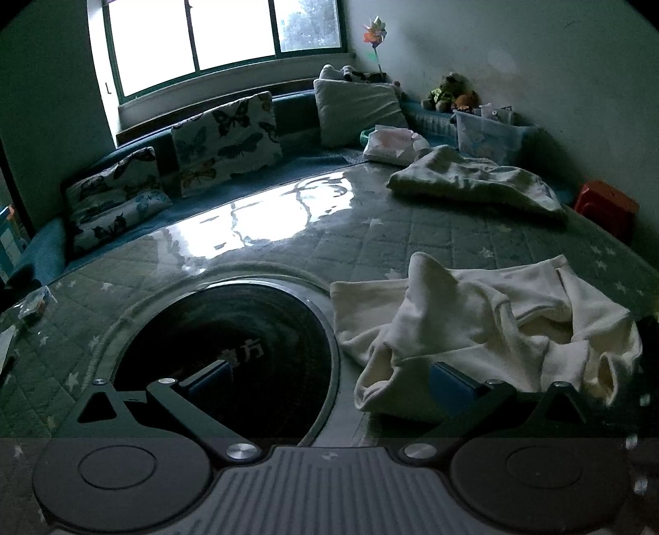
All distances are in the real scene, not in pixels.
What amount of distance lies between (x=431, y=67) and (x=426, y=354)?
2.149 meters

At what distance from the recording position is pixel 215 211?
479 millimetres

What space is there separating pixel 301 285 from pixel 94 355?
25.5cm

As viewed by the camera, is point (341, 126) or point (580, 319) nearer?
point (580, 319)

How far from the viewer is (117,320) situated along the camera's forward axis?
0.302 metres

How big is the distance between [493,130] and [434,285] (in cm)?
142.7

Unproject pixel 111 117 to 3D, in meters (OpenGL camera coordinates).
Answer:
(-1.366, 1.064, -1.288)

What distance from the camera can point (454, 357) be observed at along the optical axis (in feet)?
0.625

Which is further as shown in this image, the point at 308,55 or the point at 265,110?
the point at 308,55

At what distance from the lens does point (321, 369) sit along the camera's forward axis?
9.45 inches

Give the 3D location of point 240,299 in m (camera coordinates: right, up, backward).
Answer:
(-0.096, -0.010, -0.311)

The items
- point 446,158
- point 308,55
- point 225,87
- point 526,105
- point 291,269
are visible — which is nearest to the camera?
point 291,269

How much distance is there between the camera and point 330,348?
0.837ft

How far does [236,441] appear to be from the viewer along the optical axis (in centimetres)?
6.4

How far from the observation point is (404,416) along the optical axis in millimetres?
188

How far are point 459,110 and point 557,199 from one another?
1383mm

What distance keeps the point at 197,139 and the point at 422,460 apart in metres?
1.737

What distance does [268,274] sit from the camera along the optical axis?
13.30 inches

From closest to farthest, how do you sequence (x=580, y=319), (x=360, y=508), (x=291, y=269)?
(x=360, y=508), (x=580, y=319), (x=291, y=269)

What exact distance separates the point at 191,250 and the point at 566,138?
1.655m

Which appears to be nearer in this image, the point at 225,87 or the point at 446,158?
the point at 446,158

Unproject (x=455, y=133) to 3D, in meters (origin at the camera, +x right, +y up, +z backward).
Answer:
(0.700, 0.890, -1.474)

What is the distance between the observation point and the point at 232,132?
142.8 centimetres
